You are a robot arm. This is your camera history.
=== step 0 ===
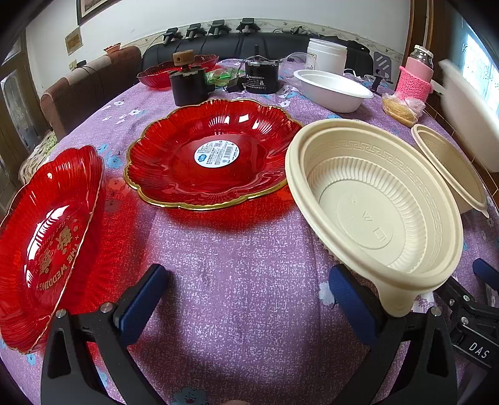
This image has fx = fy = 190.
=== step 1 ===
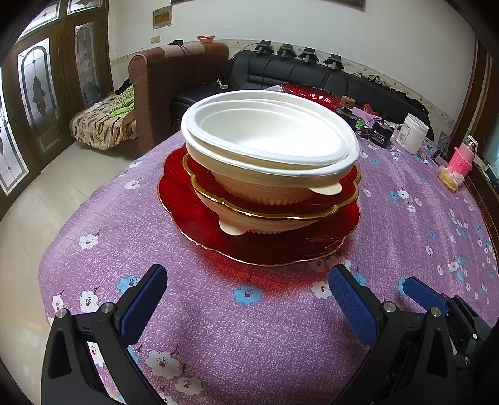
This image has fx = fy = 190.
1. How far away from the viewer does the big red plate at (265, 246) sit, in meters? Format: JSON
{"result_m": 0.131}
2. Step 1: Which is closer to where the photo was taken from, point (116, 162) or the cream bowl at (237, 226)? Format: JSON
{"result": "cream bowl at (237, 226)"}
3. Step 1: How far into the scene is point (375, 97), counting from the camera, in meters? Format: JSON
{"result_m": 1.044}
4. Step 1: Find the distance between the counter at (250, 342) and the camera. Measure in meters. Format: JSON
{"result_m": 0.117}
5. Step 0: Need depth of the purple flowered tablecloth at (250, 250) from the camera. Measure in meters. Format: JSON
{"result_m": 0.121}
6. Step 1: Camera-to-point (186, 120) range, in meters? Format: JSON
{"result_m": 0.127}
